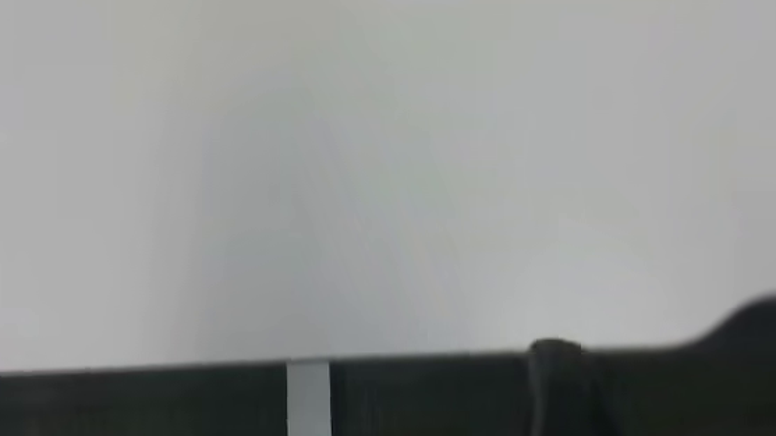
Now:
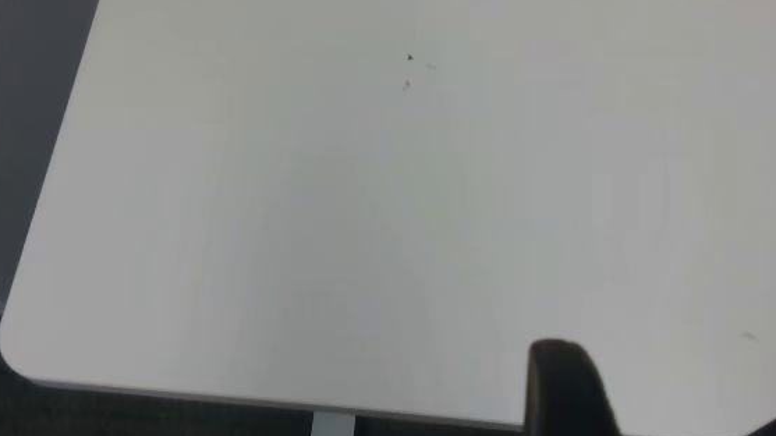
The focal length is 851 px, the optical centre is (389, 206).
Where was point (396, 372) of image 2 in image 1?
[355, 319]
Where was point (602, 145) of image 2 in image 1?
[536, 54]
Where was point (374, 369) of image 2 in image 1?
[332, 319]
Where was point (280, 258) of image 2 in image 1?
[220, 217]
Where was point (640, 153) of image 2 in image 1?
[575, 58]
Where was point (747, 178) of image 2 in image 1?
[685, 71]
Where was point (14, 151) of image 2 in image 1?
out of view
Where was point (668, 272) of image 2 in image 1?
[615, 179]
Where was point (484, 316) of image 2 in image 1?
[436, 250]
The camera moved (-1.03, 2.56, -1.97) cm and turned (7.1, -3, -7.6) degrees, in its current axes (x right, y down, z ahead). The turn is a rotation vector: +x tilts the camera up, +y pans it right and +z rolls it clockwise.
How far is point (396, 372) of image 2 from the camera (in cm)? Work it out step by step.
In image 1: (355, 319)
Lens distortion: small
Corrected for the turn = (355, 319) rotated by (-7.1, 3, 7.6) degrees = (377, 425)
Shift in y = 425 - 372 = 53 px
Pixels from centre = 425 - 206 = 219 px
Depth = (focal length · move down - pixels from centre · move ahead) / shift = (851 · 2.56 - 219 · (-1.97)) / 53 = (2178.56 - (-431.43)) / 53 = 2609.99 / 53 = 49.2 cm
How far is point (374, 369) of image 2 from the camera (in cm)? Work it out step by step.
In image 1: (332, 319)
Lens distortion: small
Corrected for the turn = (332, 319) rotated by (-7.1, 3, 7.6) degrees = (354, 422)
Shift in y = 422 - 369 = 53 px
Pixels from centre = 422 - 206 = 216 px
Depth = (focal length · move down - pixels from centre · move ahead) / shift = (851 · 2.56 - 216 · (-1.97)) / 53 = (2178.56 - (-425.52)) / 53 = 2604.08 / 53 = 49.1 cm
